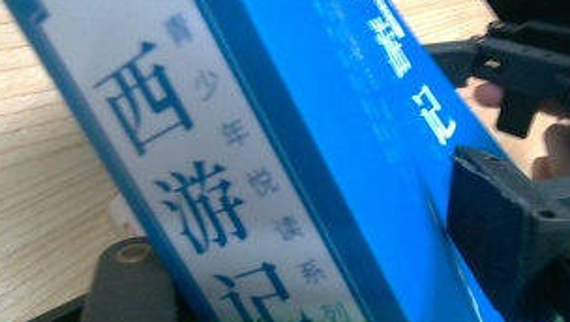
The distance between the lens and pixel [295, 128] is 5.3 cm.
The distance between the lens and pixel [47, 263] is 11.1 cm.
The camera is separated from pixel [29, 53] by 13.2 cm.
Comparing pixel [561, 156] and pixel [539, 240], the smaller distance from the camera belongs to pixel [539, 240].
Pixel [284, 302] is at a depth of 6.2 cm.
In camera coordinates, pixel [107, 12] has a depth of 5.3 cm.
